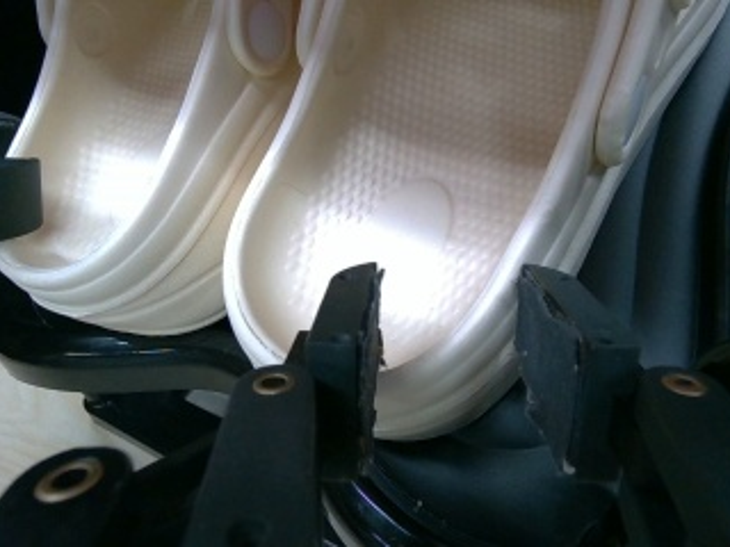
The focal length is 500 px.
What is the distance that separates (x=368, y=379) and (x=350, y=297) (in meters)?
0.015

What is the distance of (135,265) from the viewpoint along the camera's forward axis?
0.472ft

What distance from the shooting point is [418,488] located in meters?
0.133

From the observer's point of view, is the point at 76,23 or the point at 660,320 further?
the point at 76,23

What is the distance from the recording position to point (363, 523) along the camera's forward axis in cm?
13.0

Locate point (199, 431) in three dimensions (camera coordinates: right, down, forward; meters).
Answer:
(-0.084, 0.081, 0.261)

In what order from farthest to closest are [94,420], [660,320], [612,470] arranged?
[94,420], [660,320], [612,470]

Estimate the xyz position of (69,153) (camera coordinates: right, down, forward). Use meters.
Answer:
(-0.103, -0.042, 0.181)

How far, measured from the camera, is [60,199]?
0.176 meters

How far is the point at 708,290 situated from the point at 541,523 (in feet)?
0.268

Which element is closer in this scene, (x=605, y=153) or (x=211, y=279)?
(x=605, y=153)

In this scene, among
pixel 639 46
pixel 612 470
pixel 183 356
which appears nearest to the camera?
pixel 612 470

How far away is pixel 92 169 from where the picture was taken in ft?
0.591

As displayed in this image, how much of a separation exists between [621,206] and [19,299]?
0.225 metres

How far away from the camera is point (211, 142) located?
0.480 ft

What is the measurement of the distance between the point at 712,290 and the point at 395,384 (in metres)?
0.097

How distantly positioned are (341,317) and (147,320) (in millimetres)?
104

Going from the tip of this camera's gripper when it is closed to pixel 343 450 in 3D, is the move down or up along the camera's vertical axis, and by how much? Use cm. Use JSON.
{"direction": "down", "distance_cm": 2.1}

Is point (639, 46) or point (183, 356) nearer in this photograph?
point (639, 46)

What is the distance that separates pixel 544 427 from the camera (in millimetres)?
84

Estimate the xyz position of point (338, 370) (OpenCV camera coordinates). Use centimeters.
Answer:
(-0.4, 1.4, 7.4)

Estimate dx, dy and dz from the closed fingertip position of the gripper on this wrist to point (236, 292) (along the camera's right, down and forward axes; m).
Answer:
(-0.051, -0.001, 0.022)

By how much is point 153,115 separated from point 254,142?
54 mm

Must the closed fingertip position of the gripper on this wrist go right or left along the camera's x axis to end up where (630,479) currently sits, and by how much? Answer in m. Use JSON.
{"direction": "right", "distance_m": 0.021}

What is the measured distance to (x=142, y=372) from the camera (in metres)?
0.174

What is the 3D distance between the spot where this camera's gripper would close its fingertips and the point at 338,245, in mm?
48

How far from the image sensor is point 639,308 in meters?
0.141
